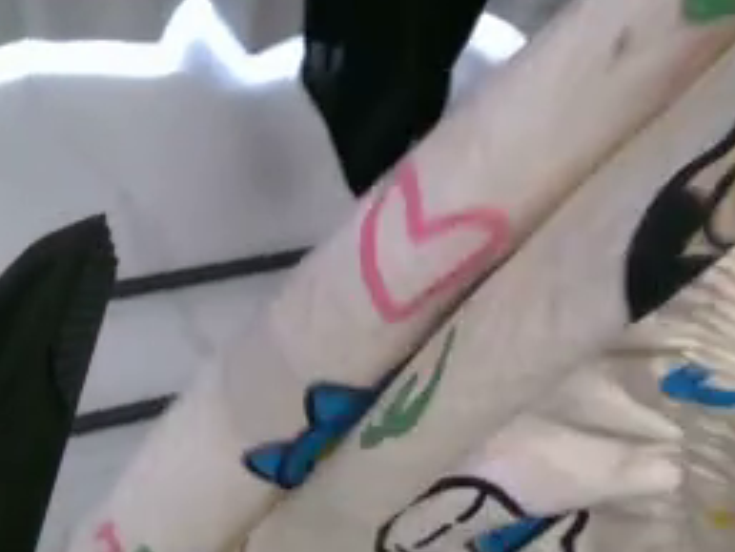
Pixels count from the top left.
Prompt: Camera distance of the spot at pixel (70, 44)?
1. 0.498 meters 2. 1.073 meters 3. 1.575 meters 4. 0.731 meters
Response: 2

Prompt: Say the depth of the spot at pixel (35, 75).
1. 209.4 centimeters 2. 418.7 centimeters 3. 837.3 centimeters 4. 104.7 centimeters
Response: 4

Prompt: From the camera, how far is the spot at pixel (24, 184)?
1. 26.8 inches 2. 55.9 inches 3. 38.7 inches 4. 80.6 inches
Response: 3

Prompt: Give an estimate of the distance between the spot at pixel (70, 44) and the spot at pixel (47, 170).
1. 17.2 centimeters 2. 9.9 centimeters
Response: 1

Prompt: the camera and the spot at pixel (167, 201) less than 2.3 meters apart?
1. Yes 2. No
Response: 1

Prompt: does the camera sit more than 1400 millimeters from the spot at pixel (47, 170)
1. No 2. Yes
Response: 1

